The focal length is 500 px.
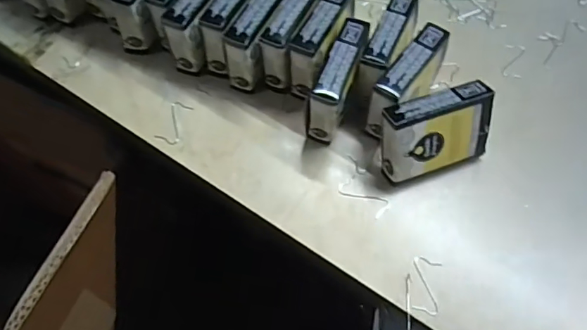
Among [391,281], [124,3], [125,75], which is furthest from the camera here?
[125,75]

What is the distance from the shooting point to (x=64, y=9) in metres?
0.395

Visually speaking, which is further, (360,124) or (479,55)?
(479,55)

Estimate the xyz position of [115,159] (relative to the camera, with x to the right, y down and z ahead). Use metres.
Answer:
(-0.140, -0.005, 0.400)

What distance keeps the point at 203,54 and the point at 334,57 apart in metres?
0.107

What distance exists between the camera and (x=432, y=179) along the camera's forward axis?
0.352 metres

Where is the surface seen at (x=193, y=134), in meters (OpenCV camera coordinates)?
(-0.073, -0.022, 0.368)

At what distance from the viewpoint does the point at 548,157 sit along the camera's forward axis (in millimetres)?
363

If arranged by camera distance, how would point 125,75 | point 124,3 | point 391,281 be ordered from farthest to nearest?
point 125,75
point 124,3
point 391,281

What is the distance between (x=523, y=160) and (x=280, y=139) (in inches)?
7.01

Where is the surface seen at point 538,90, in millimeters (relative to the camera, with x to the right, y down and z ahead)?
(196, -60, 392)

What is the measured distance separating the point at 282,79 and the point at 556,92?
0.718ft

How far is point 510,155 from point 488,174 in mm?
26

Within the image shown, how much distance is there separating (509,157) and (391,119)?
0.111 metres

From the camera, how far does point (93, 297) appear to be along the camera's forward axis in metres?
0.439

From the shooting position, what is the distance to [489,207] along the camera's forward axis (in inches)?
13.53

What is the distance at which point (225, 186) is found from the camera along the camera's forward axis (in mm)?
347

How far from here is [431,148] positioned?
32.7cm

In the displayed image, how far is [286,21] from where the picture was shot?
0.345 meters

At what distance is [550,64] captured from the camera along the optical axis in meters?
0.403

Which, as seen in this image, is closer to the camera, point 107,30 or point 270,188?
point 270,188

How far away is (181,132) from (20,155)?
321mm
